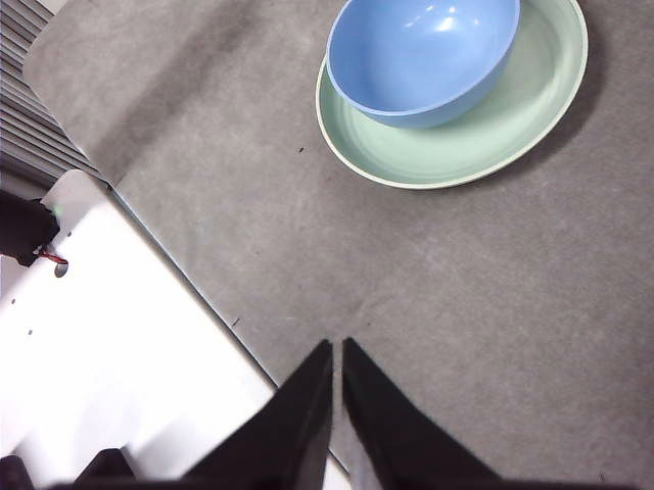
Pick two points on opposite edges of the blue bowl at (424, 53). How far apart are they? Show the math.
True size ≈ 12.8 cm
Edges: (326, 64), (504, 64)
Size in pixels = 504 - 326 = 178 px
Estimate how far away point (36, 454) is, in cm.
41.6
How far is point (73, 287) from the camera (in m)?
0.461
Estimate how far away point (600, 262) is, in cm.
28.4
